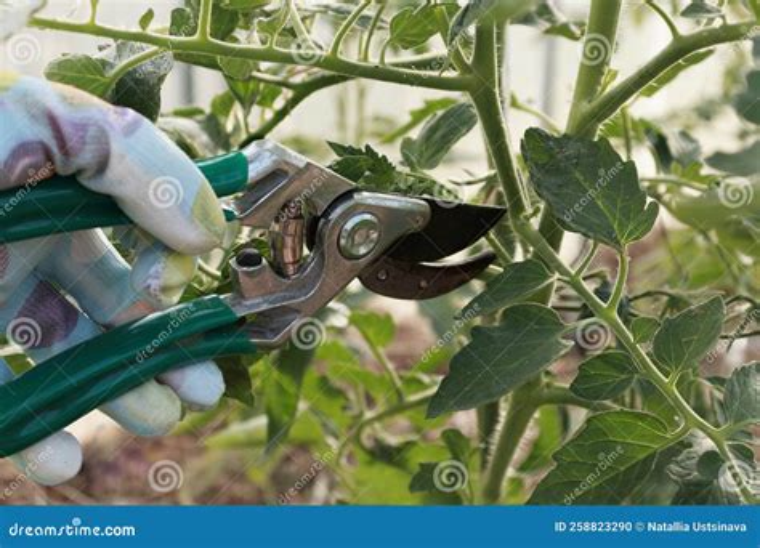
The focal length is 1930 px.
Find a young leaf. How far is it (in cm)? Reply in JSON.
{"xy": [501, 358], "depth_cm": 71.2}
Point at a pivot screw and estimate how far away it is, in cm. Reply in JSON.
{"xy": [359, 236], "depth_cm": 70.4}
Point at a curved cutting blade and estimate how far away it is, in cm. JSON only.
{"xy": [422, 276], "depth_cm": 74.4}
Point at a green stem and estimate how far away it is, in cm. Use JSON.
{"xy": [263, 55], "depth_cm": 72.2}
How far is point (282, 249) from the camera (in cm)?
70.1
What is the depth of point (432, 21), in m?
0.737
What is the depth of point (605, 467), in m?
0.721
